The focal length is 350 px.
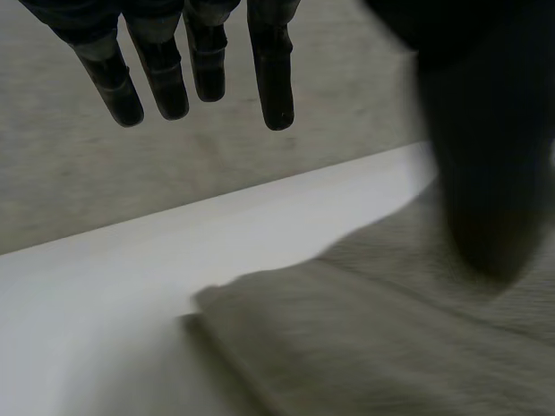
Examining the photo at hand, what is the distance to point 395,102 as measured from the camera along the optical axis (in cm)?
88.2

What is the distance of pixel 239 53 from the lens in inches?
26.11

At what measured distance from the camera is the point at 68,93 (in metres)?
0.54

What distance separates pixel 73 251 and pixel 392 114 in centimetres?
75.7

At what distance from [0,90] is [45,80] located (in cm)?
5.8

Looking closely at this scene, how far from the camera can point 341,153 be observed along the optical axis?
821mm

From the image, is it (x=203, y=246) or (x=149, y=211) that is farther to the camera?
(x=149, y=211)

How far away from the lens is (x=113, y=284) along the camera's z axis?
387mm

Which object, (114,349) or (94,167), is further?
(94,167)

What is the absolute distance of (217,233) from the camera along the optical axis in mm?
490

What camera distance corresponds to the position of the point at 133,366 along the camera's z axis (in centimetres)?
25.7

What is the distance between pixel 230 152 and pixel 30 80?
332 millimetres

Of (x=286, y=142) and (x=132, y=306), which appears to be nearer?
(x=132, y=306)

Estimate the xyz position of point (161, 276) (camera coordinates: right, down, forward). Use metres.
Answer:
(-0.128, 0.076, 0.387)

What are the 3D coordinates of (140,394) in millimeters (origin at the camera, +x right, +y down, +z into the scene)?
(-92, 126, 232)

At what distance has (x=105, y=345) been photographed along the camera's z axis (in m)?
0.28

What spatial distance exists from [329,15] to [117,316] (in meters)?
0.71
